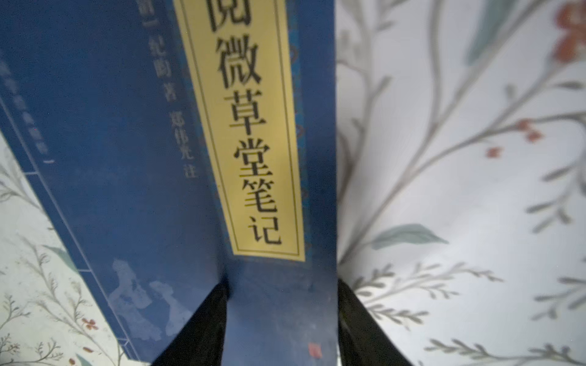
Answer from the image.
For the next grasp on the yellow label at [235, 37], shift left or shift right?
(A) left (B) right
A

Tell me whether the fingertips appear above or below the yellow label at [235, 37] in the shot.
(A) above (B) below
B

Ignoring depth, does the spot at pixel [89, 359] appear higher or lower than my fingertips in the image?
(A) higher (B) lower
B

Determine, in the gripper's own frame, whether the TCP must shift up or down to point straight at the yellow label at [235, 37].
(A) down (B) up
B

